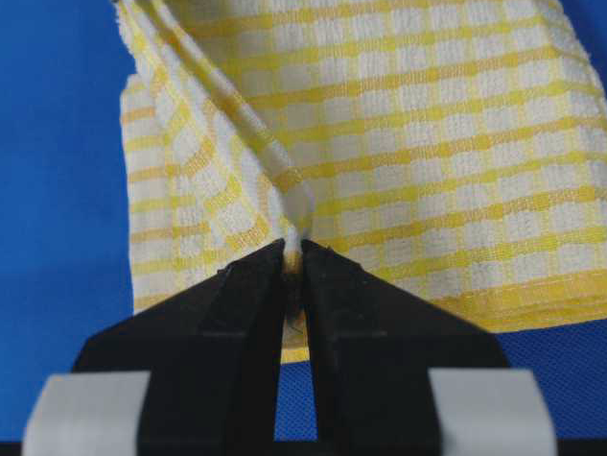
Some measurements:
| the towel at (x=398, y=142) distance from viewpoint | 22.5 cm |
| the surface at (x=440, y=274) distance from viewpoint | 21.1 cm |
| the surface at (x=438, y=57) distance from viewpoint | 23.3 cm |
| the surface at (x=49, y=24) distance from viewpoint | 29.0 cm |
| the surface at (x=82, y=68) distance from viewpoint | 27.7 cm |
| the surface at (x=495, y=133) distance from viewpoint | 22.3 cm |
